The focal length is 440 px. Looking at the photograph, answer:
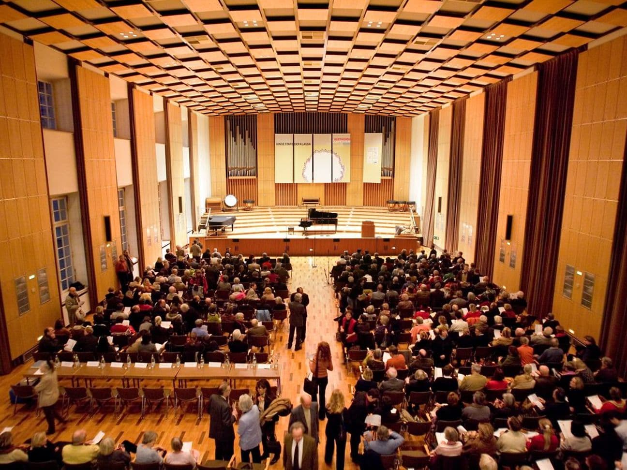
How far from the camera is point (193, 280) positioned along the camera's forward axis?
13414 millimetres

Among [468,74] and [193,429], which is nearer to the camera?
[193,429]

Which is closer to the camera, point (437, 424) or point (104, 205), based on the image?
point (437, 424)

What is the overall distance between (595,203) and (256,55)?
402 inches

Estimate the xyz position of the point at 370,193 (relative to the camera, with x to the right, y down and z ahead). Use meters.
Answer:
(3.81, -2.78, 28.92)

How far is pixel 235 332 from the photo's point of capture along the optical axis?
8.55 metres

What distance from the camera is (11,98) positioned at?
9.30m

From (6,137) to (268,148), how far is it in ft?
64.5

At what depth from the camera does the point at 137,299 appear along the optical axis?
11664mm

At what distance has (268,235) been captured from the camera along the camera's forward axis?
21.5 meters

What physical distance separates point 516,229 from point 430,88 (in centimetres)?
681

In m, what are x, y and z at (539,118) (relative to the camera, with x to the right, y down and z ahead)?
(6.52, -3.36, 12.57)

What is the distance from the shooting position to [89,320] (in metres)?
12.3

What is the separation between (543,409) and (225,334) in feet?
24.0

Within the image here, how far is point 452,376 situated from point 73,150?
37.0 feet

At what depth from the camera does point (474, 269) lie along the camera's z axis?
14312 millimetres

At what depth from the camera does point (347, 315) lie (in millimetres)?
9547

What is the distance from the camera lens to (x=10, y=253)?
9391 millimetres

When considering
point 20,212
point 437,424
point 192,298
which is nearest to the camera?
point 437,424

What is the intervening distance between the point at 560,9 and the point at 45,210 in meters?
12.1

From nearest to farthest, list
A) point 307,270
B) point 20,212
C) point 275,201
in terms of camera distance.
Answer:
point 20,212, point 307,270, point 275,201

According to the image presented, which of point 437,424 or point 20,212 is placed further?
point 20,212

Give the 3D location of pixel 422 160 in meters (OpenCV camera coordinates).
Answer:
(6.36, -4.38, 25.48)
